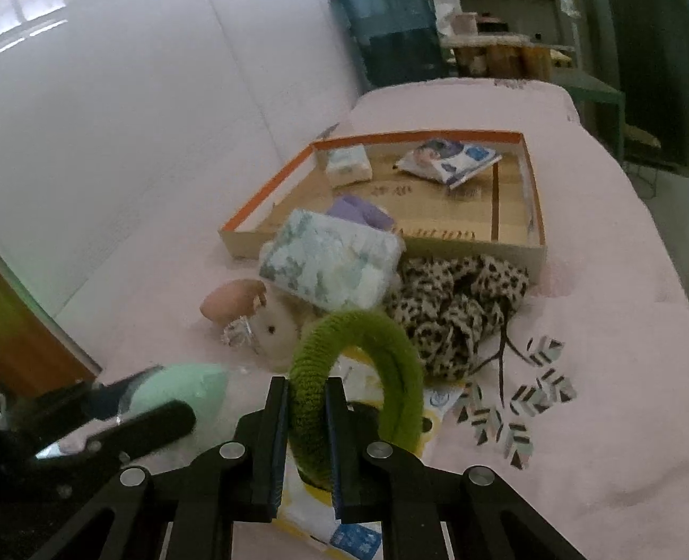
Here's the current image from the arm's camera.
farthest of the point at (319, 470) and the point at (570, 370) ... the point at (570, 370)
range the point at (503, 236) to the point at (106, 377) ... 388 mm
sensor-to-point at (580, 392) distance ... 144 mm
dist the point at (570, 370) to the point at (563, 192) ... 216 mm
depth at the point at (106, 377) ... 249 mm
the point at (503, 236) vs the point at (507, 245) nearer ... the point at (507, 245)
